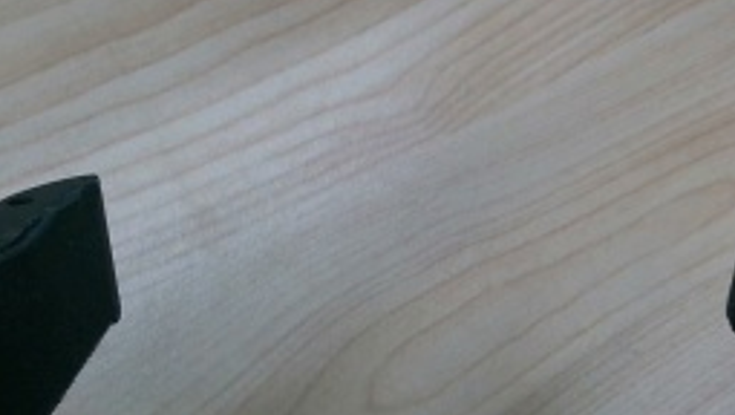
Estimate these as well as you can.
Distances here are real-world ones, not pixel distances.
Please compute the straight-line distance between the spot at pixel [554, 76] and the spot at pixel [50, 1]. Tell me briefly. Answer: Estimated: 5.4 in.
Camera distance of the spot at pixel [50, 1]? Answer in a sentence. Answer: It's roughly 6.7 in from the lens.
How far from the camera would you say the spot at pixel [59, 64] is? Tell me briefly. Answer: About 6.3 in from the camera.
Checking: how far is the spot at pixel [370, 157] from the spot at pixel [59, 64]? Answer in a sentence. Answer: I'd say 3.3 in.
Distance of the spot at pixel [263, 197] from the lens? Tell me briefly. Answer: Roughly 5.7 in.
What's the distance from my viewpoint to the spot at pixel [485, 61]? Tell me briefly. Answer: Close to 6.5 in.
